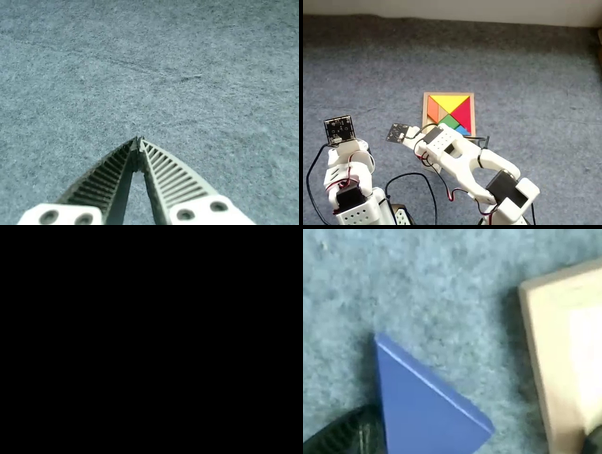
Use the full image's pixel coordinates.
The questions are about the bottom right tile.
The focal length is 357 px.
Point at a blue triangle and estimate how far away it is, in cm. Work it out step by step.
Pixel: (422, 422)
Edges: (384, 425), (484, 414)
Apparent size = √((484 - 384)² + (425 - 414)²) = 101 px
Real size ≈ 3.1 cm
Depth = focal length × real size / apparent size = 357 × 3.1 / 101 = 11.0 cm
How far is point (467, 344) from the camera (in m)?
0.106
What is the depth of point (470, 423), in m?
0.106
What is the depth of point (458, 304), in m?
0.101
